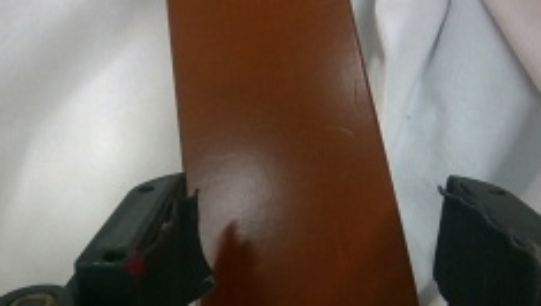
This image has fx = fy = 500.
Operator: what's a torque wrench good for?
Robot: it lets you tighten a bolt or nut to a set torque so it's not too loose or too tight.
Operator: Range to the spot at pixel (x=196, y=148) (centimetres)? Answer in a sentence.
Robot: The distance from the camera to the spot at pixel (x=196, y=148) is 12.9 cm.
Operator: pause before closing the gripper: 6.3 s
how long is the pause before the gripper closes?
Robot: the pause is 6.3 seconds.
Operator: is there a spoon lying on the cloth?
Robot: no, there isn't one
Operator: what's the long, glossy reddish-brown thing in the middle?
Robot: it looks like a flat board or box with a smooth, polished finish.
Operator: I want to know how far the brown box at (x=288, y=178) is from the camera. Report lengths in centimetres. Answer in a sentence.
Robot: From the look of it, the brown box at (x=288, y=178) is 12.2 cm from the camera.
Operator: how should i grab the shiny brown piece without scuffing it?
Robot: close the fingers gently on its two long sides and lift it without dragging anything over the glossy top.
